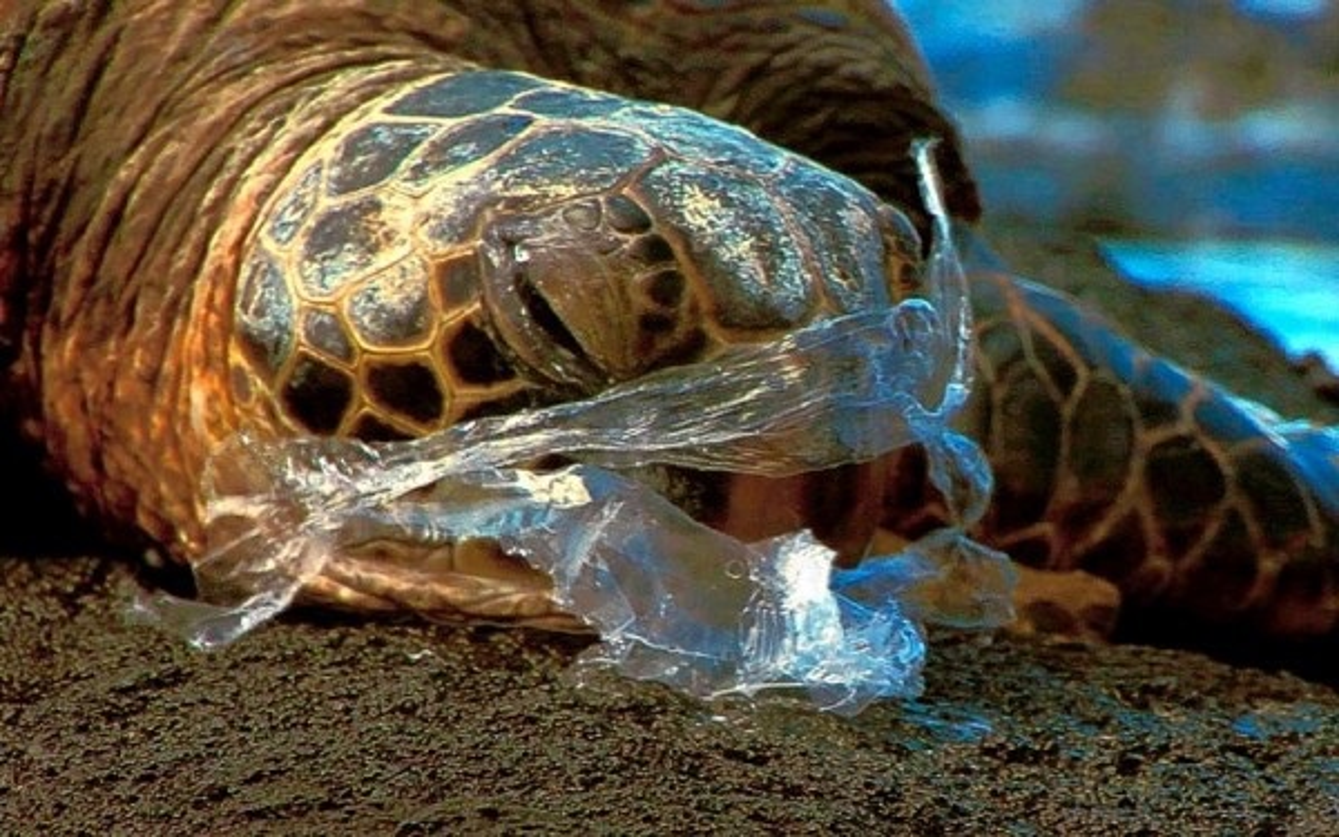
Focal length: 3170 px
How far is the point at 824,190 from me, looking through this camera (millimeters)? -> 741 mm.
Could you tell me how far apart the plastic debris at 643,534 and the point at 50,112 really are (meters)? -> About 0.254 m apart.
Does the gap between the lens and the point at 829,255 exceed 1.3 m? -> no
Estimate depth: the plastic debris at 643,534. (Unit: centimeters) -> I'd estimate 70.0 cm.
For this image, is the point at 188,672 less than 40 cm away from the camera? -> no
